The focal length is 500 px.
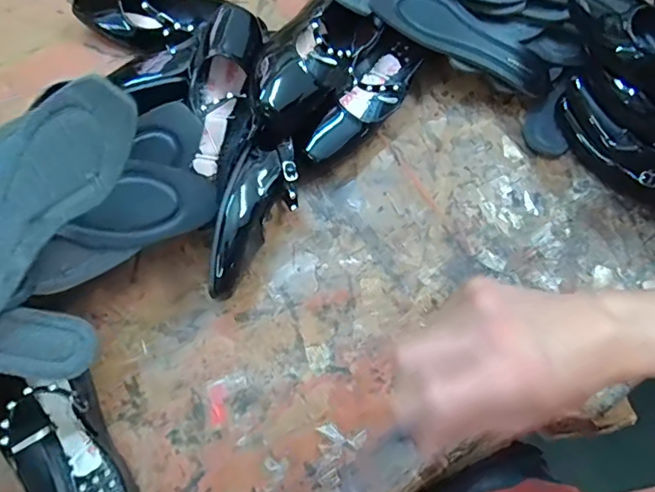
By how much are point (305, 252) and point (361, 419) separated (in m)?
0.17

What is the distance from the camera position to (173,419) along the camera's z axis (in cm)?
48.8

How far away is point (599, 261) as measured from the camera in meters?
0.52

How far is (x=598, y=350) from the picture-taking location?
28.1 cm

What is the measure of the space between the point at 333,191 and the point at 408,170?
0.282ft

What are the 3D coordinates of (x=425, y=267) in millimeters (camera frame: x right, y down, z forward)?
(103, 21, 524)

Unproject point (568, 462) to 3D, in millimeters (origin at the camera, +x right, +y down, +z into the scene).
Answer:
(274, 243, 580)

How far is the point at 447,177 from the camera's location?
21.38 inches

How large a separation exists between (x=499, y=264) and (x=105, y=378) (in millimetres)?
401

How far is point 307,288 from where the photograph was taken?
1.709 ft

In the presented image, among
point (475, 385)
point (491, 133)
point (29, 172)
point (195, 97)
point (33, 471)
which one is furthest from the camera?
point (491, 133)

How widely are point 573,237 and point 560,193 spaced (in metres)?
0.05

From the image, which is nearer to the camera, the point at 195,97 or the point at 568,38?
the point at 195,97

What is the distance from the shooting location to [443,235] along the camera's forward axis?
0.53 metres

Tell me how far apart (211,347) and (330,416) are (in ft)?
0.43

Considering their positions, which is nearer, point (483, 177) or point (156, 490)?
point (156, 490)

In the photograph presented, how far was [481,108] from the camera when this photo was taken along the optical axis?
0.57 m

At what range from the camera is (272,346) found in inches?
19.95

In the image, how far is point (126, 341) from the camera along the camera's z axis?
1.663 ft

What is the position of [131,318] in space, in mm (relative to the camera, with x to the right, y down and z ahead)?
(-193, 70, 517)

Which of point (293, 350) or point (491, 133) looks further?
point (491, 133)

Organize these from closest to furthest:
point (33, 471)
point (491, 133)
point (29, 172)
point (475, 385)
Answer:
point (475, 385)
point (29, 172)
point (33, 471)
point (491, 133)

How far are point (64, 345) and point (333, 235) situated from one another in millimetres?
263
